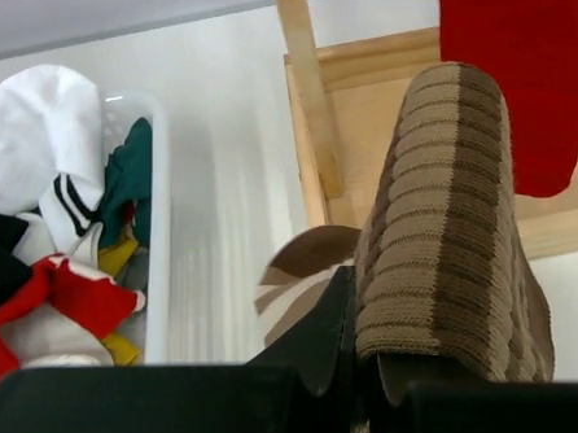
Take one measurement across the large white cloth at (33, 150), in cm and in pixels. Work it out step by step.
True size ≈ 13.2 cm
Edges: (6, 213), (69, 69)
Size in the image = √((69 - 6)² + (213 - 69)²) = 157 px
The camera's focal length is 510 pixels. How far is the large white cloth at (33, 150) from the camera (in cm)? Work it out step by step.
Depth = focal length × true size / size in the image = 510 × 13.2 / 157 = 42.9 cm
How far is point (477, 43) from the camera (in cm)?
27.4
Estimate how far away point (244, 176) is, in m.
0.488
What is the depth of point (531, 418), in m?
0.032
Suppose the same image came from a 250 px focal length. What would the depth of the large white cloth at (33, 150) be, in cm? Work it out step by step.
Depth = focal length × true size / size in the image = 250 × 13.2 / 157 = 21.0 cm
